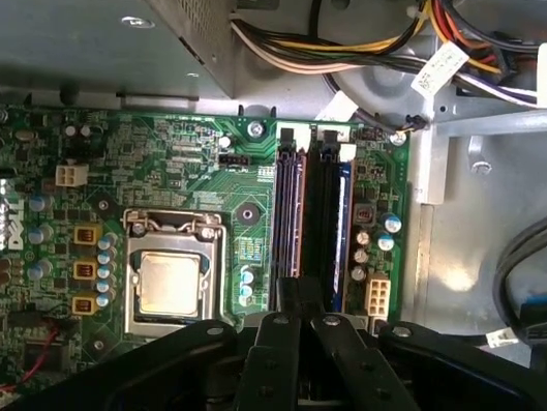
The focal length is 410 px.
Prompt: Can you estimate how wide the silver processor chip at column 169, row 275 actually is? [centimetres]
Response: approximately 3.1 centimetres

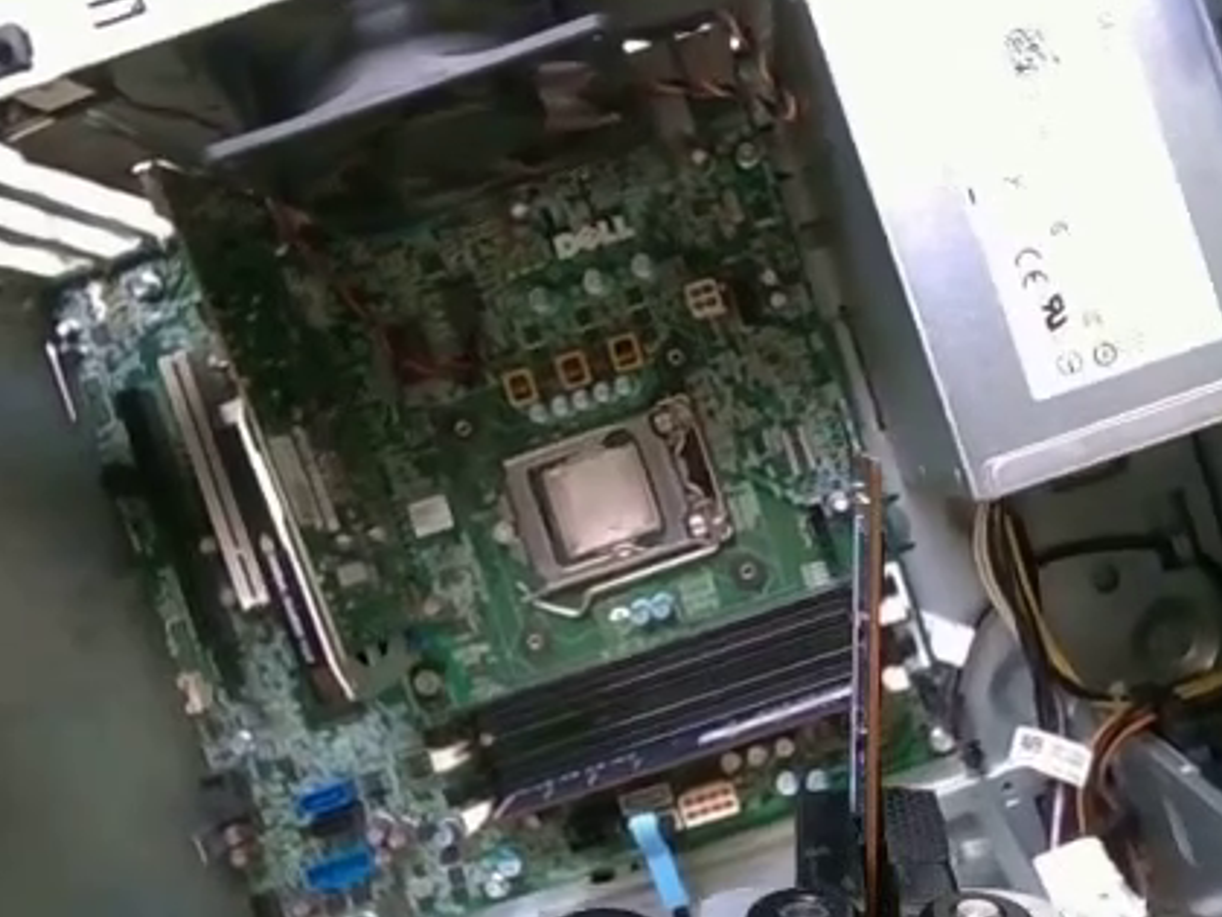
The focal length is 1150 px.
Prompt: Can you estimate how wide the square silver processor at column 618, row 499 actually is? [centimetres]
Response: approximately 6.7 centimetres

